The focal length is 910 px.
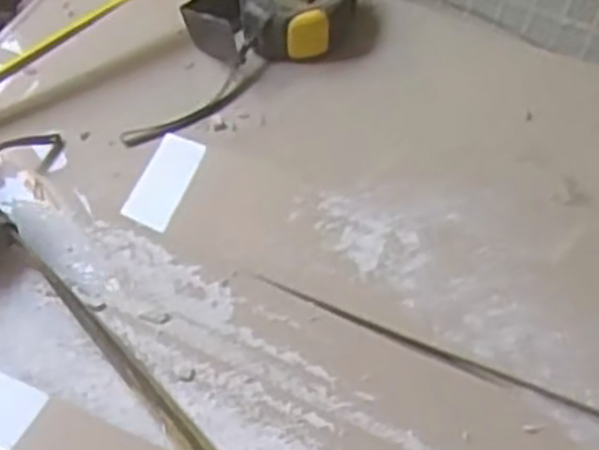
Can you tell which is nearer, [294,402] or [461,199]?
[294,402]

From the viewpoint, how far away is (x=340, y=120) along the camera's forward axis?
2.122ft

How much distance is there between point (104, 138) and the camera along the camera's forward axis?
0.65 meters

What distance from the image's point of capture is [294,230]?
57.5cm

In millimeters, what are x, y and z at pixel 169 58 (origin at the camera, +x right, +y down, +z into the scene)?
(-97, -124, 682)

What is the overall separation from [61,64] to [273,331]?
0.964ft

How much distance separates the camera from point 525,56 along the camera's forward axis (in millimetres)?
686

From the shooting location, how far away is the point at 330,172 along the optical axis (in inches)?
24.17

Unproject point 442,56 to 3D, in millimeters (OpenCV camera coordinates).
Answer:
(106, -125, 686)

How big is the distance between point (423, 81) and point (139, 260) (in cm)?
25.6

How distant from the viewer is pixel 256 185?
0.60 metres

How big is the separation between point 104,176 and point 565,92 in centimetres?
33.0

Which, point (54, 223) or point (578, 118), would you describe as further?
point (578, 118)

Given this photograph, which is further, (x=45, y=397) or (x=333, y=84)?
(x=333, y=84)

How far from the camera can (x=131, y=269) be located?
1.784 ft

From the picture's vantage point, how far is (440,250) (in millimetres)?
556

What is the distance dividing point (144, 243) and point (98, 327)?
0.08 meters

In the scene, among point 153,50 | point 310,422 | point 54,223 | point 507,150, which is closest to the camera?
point 310,422

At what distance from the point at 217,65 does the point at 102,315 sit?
241mm

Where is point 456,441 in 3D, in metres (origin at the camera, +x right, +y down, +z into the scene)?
(0.082, 0.114, 0.476)

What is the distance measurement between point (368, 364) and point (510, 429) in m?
0.08

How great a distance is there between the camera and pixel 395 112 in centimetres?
65.3

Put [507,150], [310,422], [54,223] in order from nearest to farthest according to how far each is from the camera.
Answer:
[310,422] < [54,223] < [507,150]
